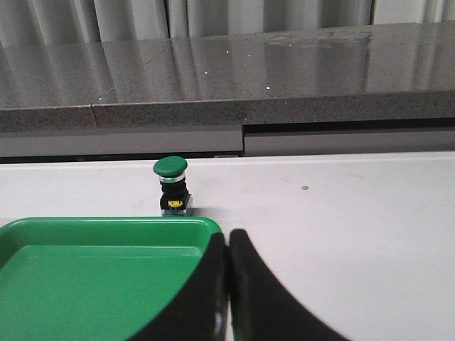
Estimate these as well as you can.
how far do the fingers have to go forward to get to the green button
Use mm.
260 millimetres

Is the gripper more to the left than the green button is? True or false?
false

